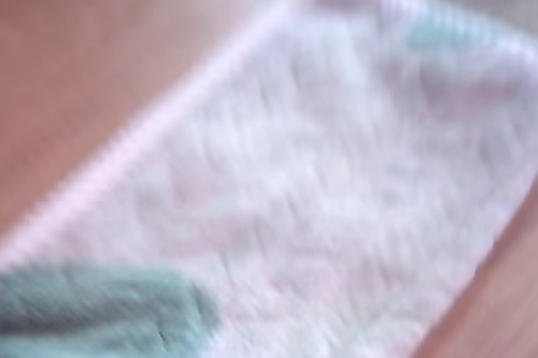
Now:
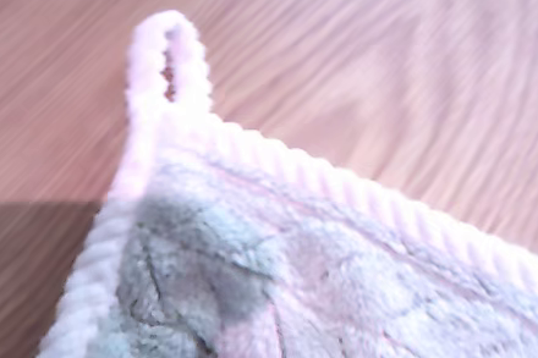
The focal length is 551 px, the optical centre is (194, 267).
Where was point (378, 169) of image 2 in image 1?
out of view
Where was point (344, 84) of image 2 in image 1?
out of view
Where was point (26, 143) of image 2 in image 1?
out of view
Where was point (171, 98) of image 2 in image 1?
out of view
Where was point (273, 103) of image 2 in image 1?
out of view
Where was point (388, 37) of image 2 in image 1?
out of view
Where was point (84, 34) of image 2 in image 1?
out of view
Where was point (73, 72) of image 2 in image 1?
out of view
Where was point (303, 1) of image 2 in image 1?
out of view
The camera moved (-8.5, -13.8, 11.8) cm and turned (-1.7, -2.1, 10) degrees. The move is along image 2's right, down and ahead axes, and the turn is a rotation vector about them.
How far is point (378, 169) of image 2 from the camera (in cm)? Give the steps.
Match in image 1: out of view, so can't triangulate
Depth ≈ 15.4 cm
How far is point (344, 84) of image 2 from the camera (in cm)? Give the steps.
Match in image 1: out of view, so can't triangulate
Depth ≈ 16.2 cm
